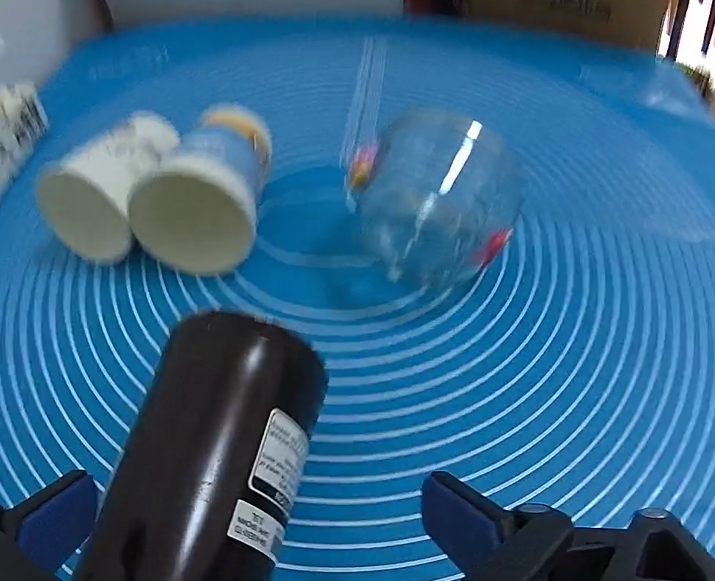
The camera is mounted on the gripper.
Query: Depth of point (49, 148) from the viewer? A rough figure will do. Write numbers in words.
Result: Four hundred millimetres
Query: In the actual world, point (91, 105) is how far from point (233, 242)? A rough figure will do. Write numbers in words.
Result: Two hundred eighty-two millimetres
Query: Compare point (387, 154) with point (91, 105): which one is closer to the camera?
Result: Point (387, 154)
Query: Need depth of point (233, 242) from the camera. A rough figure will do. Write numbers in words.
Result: Two hundred eighty millimetres
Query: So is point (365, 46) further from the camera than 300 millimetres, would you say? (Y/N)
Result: Y
